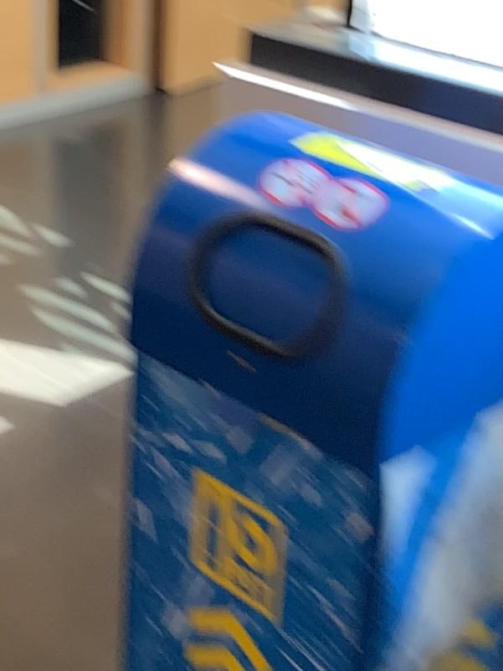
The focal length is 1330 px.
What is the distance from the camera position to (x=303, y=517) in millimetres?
1392

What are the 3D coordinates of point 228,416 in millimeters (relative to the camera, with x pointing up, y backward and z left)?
(-85, -1425, 25)

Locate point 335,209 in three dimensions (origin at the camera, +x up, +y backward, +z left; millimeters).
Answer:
(130, -1366, -86)

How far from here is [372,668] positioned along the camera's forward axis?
138 cm

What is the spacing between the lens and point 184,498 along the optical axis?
152 centimetres

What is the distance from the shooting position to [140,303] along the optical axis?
1.46m

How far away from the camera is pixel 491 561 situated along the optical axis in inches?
58.0

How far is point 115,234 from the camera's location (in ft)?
13.2

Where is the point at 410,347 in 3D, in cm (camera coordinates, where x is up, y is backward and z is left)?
(-1, -126, -15)

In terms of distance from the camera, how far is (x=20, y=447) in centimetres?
290

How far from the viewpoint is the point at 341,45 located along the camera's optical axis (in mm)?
1746

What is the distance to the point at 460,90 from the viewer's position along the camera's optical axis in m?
1.63
